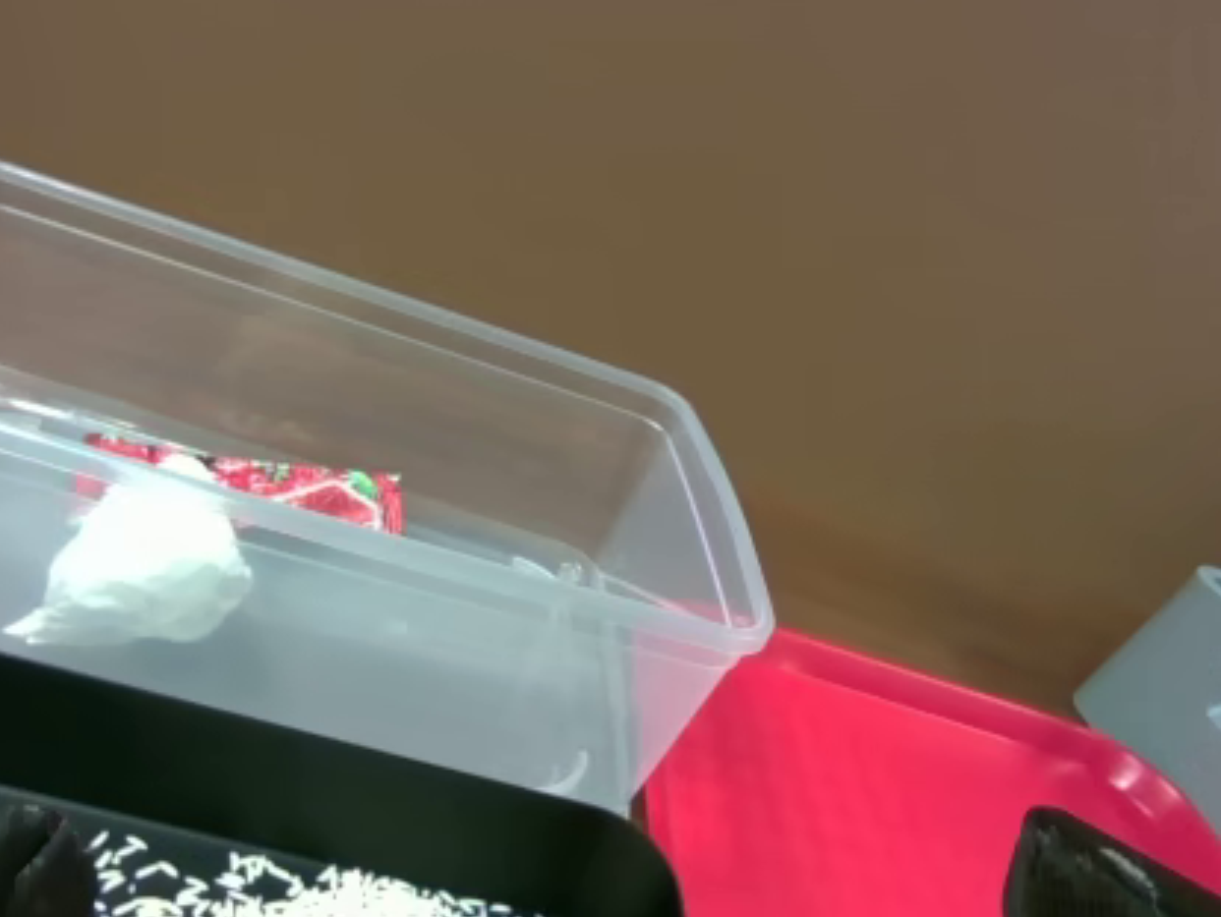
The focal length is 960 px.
Q: What's the depth of the red tray located at (853, 776) in this frame? I need it in meters.
A: It's 0.411 m away.
Q: What's the depth of the red snack wrapper located at (367, 499) in this frame? I need it in meters.
A: It's 0.423 m away.
Q: What's the depth of the white tissue located at (151, 576) in this frame? I need it in meters.
A: It's 0.257 m away.
Q: Find the true width of the white tissue located at (151, 576). I need it in meters.
A: Something like 0.053 m.
